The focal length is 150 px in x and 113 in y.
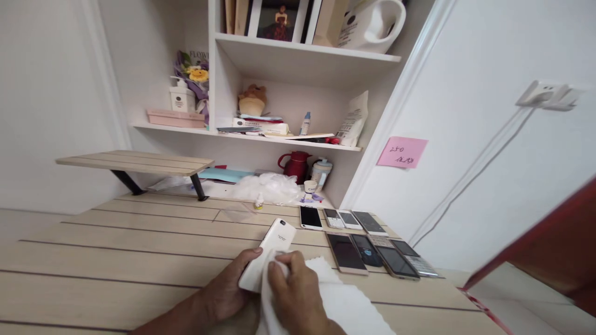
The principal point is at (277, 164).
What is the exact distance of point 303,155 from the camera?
32.30 inches

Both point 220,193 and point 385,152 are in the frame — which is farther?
point 220,193

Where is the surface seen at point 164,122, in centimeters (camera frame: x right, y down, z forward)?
(-44.8, -22.2, 58.4)

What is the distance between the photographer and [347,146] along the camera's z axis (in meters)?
0.555

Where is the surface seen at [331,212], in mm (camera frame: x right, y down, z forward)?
(221, 256, 599)

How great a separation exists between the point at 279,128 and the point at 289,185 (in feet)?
1.196

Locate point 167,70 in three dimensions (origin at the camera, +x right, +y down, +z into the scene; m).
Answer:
(-0.452, -0.516, 0.610)

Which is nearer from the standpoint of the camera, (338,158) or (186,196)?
(186,196)

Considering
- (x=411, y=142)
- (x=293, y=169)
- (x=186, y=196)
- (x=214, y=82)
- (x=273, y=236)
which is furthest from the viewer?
(x=293, y=169)

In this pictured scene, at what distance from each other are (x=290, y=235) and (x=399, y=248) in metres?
0.356

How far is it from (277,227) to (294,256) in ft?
0.237

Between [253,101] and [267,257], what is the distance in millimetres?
746

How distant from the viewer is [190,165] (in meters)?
0.432

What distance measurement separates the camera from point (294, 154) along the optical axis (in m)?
0.823

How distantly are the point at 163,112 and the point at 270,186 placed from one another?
22.51 inches

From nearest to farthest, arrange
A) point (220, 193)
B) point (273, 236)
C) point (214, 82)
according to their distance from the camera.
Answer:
point (273, 236)
point (214, 82)
point (220, 193)

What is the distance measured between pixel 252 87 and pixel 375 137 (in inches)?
25.30

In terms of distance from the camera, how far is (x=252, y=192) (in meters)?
0.650

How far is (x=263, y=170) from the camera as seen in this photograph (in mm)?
976

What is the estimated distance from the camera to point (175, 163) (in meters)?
0.430

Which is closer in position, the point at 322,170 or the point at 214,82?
the point at 214,82

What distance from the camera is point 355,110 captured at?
58.9cm

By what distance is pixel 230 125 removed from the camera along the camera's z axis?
0.701 m
